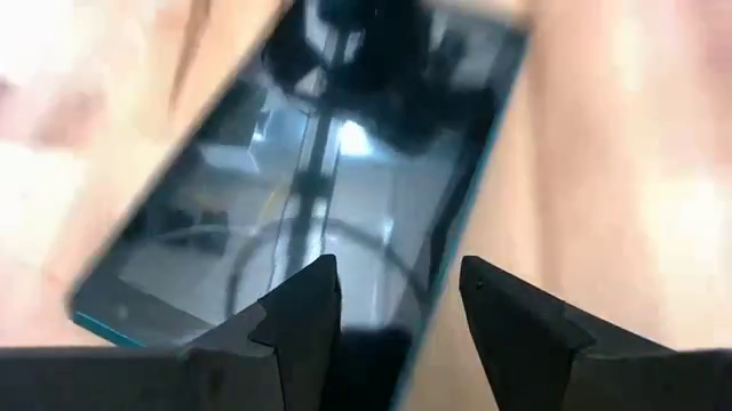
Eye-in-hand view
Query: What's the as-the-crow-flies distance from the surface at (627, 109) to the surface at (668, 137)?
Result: 2.3 centimetres
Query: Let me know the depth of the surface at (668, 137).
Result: 17.4 centimetres
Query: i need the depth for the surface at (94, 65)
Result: 17.6 centimetres
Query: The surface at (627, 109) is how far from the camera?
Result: 17.9 centimetres
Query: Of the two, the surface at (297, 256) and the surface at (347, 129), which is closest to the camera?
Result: The surface at (297, 256)
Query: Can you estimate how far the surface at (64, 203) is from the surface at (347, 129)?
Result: 12.0 centimetres
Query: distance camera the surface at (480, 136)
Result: 16.0 centimetres
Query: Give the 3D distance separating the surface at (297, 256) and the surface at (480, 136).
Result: 9.2 centimetres
